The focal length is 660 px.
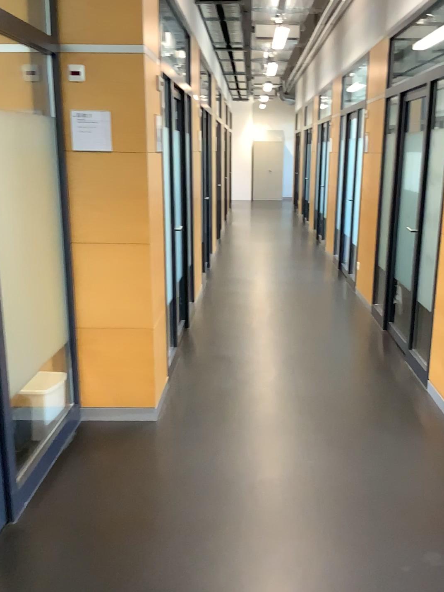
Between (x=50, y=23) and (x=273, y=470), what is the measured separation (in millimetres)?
2580

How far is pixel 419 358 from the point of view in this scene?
4511mm

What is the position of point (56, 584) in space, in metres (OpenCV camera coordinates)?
(-0.62, 1.08, 2.45)

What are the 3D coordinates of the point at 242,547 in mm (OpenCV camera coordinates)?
(85, 1034, 2674)

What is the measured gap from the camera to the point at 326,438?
12.1 ft

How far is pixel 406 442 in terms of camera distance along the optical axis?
12.0ft

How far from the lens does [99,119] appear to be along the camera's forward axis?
3615 millimetres

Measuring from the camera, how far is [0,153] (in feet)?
11.9

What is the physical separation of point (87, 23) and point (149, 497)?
2426 millimetres

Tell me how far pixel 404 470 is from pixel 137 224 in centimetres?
196

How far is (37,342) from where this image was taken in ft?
12.3

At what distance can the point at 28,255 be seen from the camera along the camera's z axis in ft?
12.3

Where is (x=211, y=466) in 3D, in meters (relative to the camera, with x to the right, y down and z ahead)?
(-0.05, 0.88, 3.38)

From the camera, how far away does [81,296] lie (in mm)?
3832

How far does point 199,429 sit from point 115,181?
149 centimetres

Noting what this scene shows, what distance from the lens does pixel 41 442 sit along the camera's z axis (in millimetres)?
3291

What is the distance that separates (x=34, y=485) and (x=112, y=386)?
96 cm
